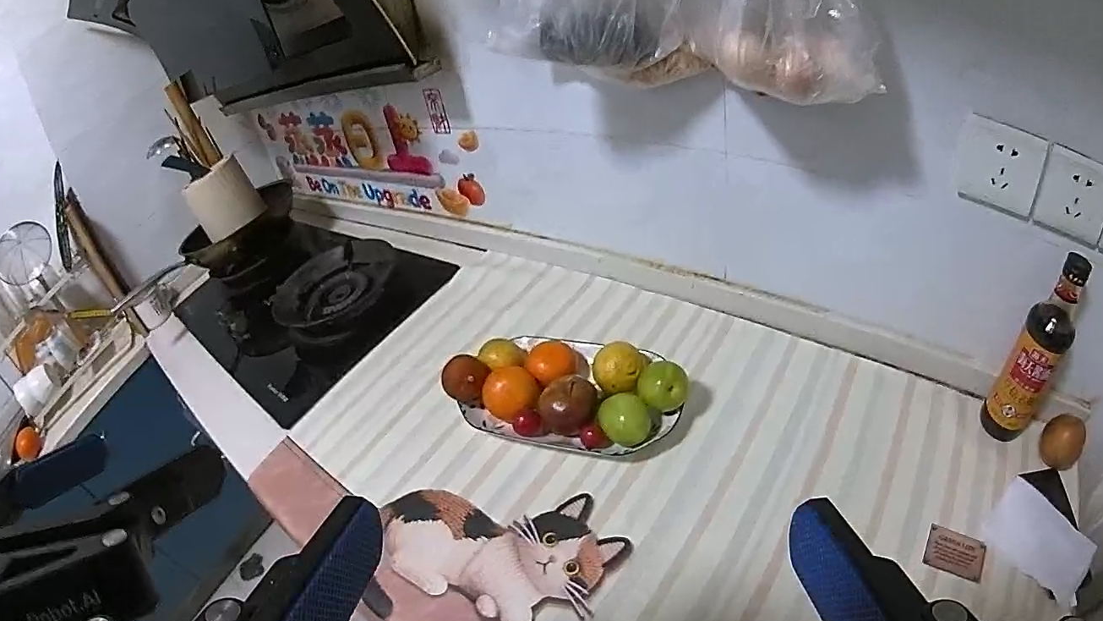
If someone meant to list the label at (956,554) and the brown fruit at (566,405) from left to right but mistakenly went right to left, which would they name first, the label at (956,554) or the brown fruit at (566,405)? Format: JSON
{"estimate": "the label"}
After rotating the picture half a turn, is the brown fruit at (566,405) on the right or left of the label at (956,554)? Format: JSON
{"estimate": "right"}
